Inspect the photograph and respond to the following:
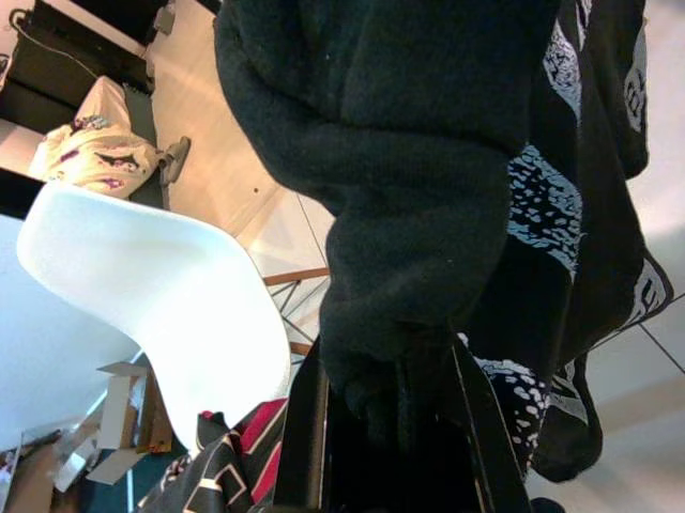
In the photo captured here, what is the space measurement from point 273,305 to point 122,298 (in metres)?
0.37

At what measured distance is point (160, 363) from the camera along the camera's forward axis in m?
0.98

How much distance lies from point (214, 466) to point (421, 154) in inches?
10.90

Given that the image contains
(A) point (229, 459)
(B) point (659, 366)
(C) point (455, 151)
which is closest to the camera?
(C) point (455, 151)

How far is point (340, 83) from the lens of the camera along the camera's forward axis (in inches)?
2.78

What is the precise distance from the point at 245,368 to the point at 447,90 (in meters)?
0.87

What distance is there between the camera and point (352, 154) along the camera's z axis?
0.07m

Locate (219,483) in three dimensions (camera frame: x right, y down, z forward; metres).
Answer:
(-0.076, 0.140, 0.266)

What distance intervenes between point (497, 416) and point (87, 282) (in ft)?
3.40

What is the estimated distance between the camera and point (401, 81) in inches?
2.63

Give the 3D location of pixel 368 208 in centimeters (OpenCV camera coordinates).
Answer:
(0.4, -0.7, 6.6)

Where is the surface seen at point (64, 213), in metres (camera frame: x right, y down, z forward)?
(-0.559, -0.085, 0.867)

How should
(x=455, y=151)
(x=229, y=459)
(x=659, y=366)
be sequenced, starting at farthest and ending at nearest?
(x=659, y=366)
(x=229, y=459)
(x=455, y=151)

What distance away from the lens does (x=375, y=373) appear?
2.62 inches

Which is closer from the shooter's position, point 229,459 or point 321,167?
point 321,167

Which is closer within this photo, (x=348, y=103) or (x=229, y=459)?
(x=348, y=103)

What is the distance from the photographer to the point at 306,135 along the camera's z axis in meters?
0.07

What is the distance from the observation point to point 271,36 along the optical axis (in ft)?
0.25

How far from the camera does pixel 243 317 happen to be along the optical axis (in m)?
0.89

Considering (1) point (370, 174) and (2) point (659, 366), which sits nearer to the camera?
(1) point (370, 174)

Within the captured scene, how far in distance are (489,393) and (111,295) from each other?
103.0cm

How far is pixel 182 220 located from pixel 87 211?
18.2 cm

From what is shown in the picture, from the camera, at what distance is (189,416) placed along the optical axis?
919 millimetres
